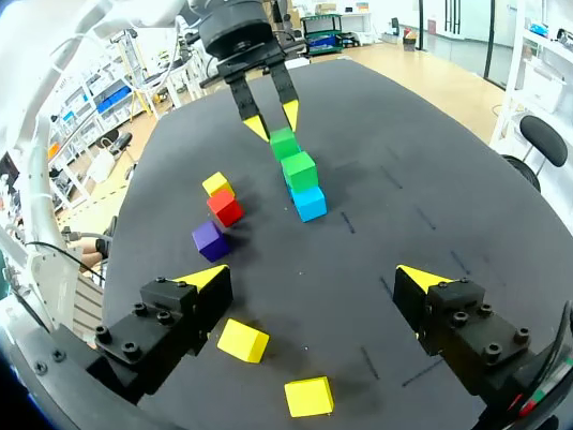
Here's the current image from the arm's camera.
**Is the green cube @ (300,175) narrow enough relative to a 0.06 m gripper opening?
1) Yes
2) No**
1)

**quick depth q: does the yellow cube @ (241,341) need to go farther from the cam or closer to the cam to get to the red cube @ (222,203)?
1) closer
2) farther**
2)

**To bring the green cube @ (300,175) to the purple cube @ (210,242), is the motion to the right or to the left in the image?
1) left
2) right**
1)

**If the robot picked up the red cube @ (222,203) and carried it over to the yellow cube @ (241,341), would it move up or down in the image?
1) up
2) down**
2)

